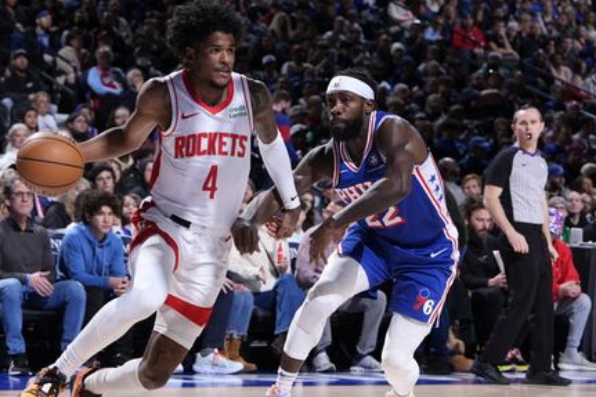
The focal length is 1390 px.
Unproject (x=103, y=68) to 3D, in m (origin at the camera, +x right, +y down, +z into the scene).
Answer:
(-2.17, -1.44, 15.42)

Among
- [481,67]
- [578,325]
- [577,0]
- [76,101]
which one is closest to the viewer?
[578,325]

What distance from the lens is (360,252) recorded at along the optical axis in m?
7.08

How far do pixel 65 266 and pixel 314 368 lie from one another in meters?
2.35

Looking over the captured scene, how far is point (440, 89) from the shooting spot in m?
18.2

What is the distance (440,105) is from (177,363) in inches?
469

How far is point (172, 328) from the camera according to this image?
6.09 meters

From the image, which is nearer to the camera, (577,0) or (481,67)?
(481,67)

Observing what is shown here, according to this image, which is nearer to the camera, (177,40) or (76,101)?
(177,40)

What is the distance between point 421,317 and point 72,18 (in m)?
11.3

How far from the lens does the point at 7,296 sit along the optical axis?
990cm

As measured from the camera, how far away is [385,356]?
673 cm

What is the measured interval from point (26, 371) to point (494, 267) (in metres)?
4.34

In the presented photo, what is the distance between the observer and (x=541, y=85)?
817 inches

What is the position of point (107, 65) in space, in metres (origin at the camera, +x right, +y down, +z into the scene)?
(-2.12, -1.48, 15.46)

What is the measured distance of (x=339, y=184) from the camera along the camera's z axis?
7.08 m

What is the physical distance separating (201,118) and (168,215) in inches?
17.8

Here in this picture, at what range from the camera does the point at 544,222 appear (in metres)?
10.3

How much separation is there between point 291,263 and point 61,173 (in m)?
6.13

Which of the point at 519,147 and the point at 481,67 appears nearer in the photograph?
the point at 519,147

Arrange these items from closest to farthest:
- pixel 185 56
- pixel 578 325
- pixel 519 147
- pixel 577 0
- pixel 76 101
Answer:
pixel 185 56
pixel 519 147
pixel 578 325
pixel 76 101
pixel 577 0

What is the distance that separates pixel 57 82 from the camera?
616 inches

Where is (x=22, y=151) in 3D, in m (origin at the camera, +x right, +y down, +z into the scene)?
(-1.20, -0.20, 6.04)
